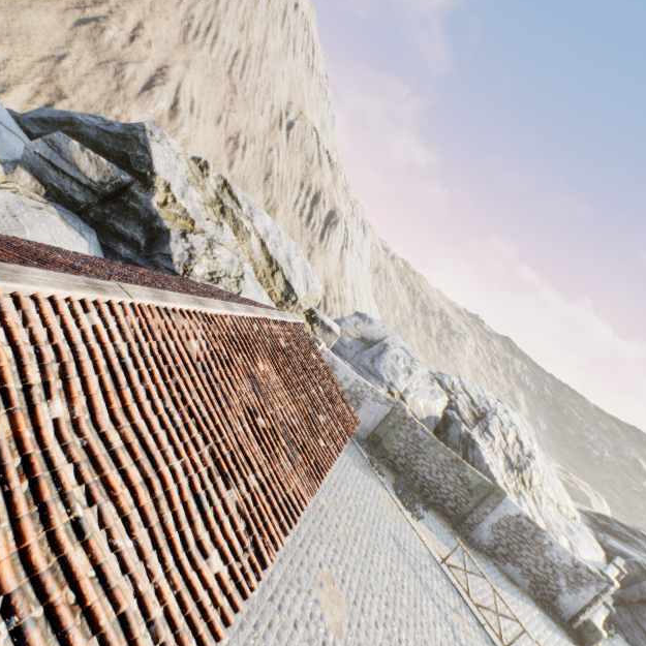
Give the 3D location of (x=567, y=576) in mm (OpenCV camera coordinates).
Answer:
(11925, 12350, 16170)

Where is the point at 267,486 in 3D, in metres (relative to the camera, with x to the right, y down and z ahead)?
(-0.89, 2.60, 5.24)

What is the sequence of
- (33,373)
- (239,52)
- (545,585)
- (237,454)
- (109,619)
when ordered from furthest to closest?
(239,52), (545,585), (237,454), (33,373), (109,619)

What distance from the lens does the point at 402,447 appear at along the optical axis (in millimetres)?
18459

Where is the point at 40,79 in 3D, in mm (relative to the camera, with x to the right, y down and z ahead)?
(-19833, -17118, 23129)

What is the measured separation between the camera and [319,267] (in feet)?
136

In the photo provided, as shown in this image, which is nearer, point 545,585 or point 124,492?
point 124,492

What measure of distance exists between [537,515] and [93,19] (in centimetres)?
5094

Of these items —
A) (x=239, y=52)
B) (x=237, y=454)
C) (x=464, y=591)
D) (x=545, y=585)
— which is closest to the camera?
(x=237, y=454)

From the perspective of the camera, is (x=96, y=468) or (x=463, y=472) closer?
(x=96, y=468)

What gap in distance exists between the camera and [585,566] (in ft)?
52.5

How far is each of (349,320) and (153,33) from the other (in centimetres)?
3439

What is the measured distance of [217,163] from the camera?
112ft

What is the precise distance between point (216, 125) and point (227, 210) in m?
25.3

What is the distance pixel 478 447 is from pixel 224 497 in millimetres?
19870

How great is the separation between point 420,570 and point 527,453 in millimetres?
18522

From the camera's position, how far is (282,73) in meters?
50.9

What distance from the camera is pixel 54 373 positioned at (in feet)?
11.1

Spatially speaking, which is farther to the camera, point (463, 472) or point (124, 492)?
point (463, 472)

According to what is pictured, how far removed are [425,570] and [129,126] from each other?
73.1 feet

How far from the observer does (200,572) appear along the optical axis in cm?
353

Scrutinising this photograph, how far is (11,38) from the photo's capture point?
2281 cm

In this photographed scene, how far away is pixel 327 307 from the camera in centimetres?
3886
